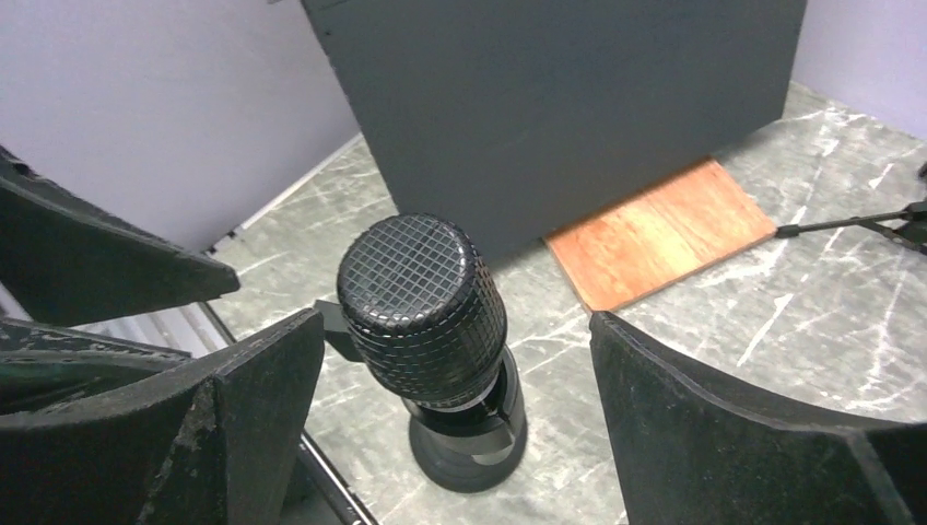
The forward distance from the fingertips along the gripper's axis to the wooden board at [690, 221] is 0.278 meters.
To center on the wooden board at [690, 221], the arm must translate right.
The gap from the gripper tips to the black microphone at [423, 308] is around 0.040 meters.
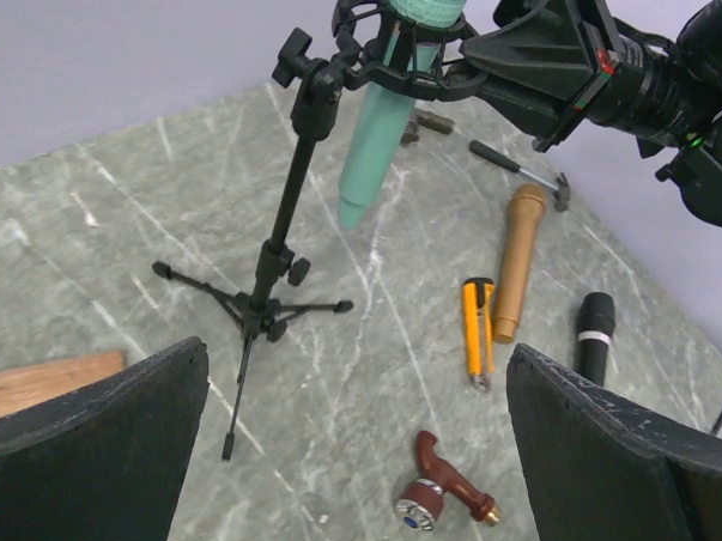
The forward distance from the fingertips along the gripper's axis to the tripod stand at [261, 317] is 0.190 meters.
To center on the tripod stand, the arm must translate left.
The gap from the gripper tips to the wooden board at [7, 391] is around 0.384 meters.
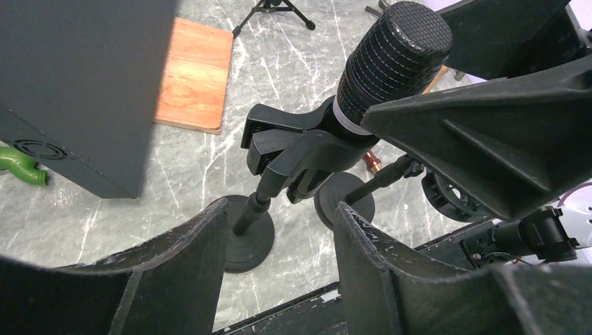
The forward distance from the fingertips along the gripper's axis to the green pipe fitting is 0.142 meters.
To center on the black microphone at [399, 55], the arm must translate right.
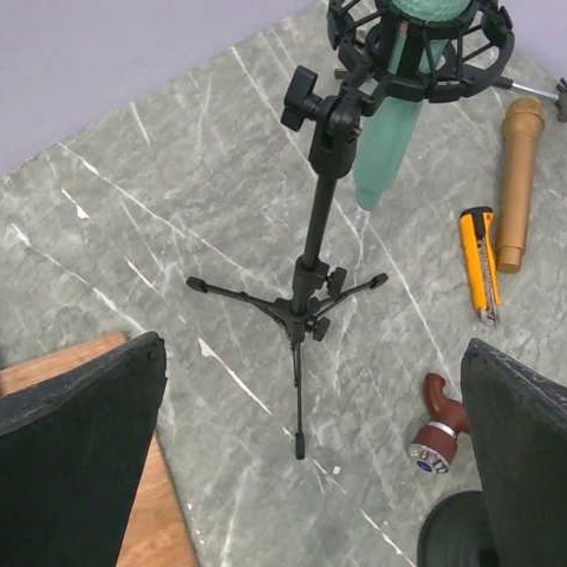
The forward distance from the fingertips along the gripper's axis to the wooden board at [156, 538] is 0.016 meters.
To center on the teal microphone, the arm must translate right.
